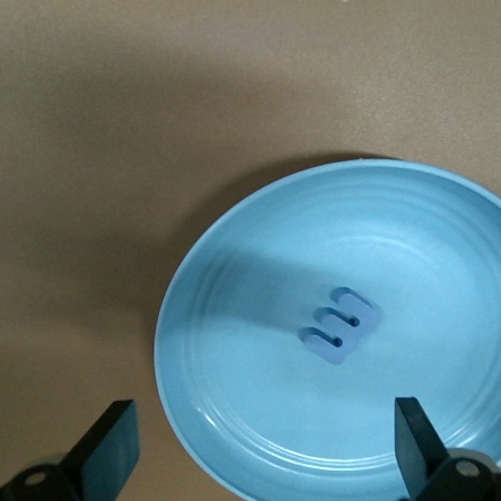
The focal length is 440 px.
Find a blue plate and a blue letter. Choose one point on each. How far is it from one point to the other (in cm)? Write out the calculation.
Blue plate: at (463, 266), depth ~ 21.7 cm
Blue letter: at (339, 326), depth ~ 21.7 cm
Offset across the image ~ 6.9 cm
Depth offset = 21.7 - 21.7 = 0.0 cm
Total distance = sqrt(offset across the image**2 + depth offset**2) = sqrt(6.9**2 + 0.0**2) = 6.9 cm
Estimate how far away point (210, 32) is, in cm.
18.6
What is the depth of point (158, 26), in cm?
18.5
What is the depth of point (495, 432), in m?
0.231
